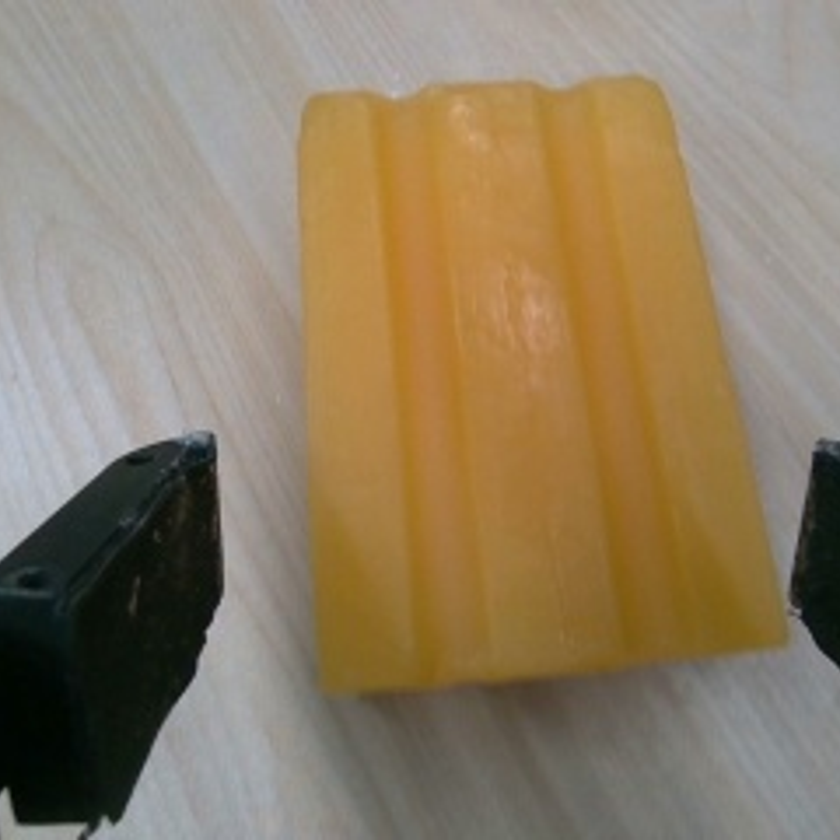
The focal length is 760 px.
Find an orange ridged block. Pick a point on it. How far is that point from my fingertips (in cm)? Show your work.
Where the fingertips would meet: at (492, 463), depth ≈ 11.2 cm
Orange ridged block: at (530, 372), depth ≈ 12.8 cm
Ahead = object depth - fingertip depth = 12.8 - 11.2 = 1.6 cm
Right of the fingertips ≈ 0.8 cm
Down from the fingertips ≈ -1.4 cm
Total distance = √(ahead² + right² + down²) = √(1.6² + 0.8² + (-1.4)²) = 2.3 cm
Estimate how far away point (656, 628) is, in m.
0.12
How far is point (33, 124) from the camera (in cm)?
17.7
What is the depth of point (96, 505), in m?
0.08
